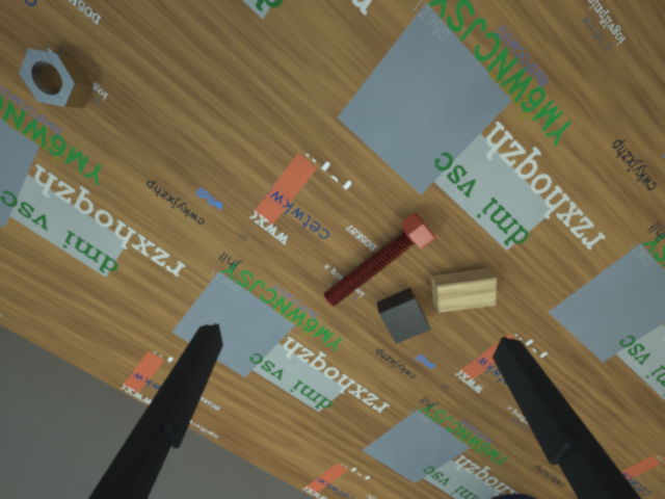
Say how far the surface at (528,145) is from the block at (402,315).

About 164 mm.

In this picture, how far from the camera is the bolt at (381,259)?

About 239 mm.

Say the depth of the nut at (45,80).

About 210 mm.

From the camera, how far is the block at (402,315)?

About 257 mm.

Let me know the depth of the surface at (452,175).

About 232 mm.

Compare the depth of the surface at (528,145) and the surface at (263,331). Which is farther?

The surface at (263,331).

Which one is more distant from the lens: the surface at (399,463) or the surface at (246,160)?

The surface at (399,463).

Which has the larger distance to the camera, the surface at (474,92) or the surface at (302,383)?

The surface at (302,383).

